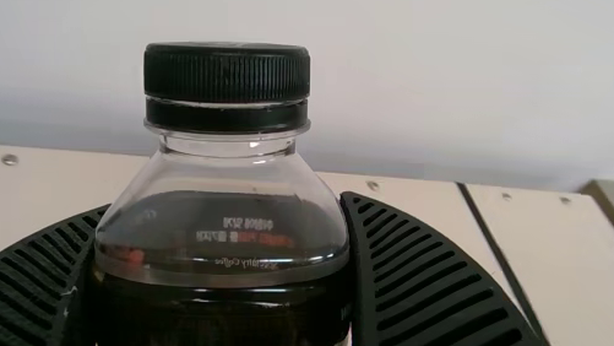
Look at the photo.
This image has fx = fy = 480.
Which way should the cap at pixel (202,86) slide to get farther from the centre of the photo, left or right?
left
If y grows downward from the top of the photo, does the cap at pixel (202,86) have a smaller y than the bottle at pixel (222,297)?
yes
